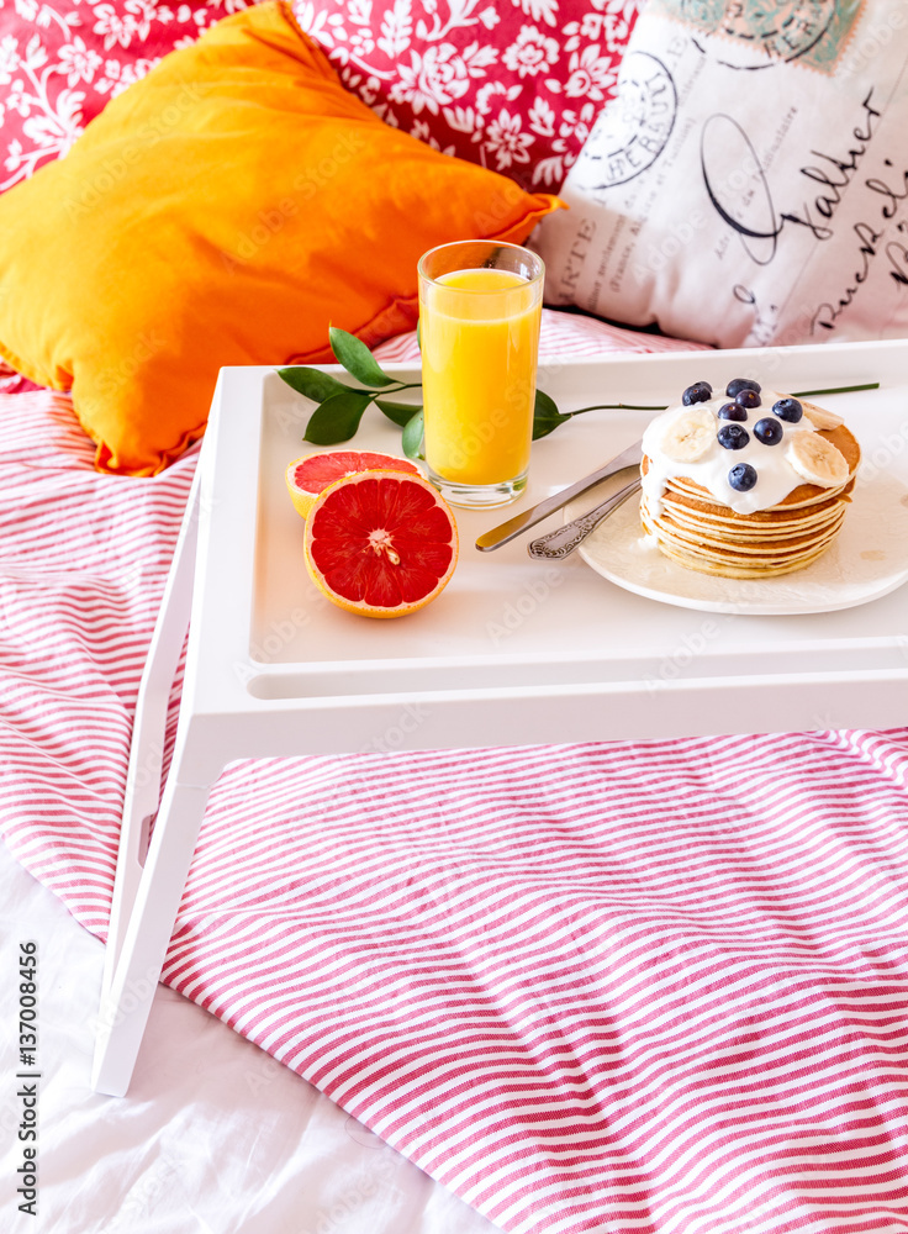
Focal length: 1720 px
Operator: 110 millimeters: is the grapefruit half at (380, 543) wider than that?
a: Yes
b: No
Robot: b: No
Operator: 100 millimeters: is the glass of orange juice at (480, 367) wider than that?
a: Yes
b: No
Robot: b: No
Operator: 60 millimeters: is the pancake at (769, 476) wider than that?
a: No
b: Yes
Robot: b: Yes
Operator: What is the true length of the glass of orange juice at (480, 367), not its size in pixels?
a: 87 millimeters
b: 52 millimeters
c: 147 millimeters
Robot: c: 147 millimeters
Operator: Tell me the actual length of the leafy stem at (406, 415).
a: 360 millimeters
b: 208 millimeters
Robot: a: 360 millimeters
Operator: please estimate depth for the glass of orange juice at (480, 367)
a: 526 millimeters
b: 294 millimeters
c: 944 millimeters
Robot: c: 944 millimeters
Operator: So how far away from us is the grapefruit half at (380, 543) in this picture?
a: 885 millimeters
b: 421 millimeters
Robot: a: 885 millimeters
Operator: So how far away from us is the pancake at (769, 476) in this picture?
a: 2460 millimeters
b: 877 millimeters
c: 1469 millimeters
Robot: b: 877 millimeters
